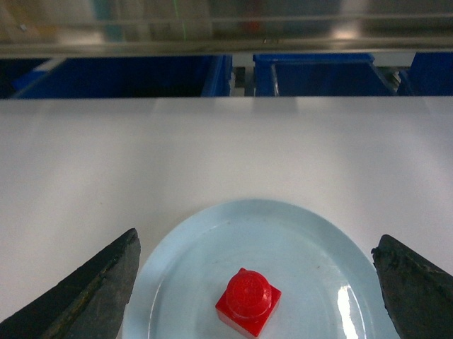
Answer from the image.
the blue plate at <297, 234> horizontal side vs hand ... Right
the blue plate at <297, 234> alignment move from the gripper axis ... Right by 4.6cm, down by 9.9cm
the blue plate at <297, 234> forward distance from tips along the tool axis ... 11.4cm
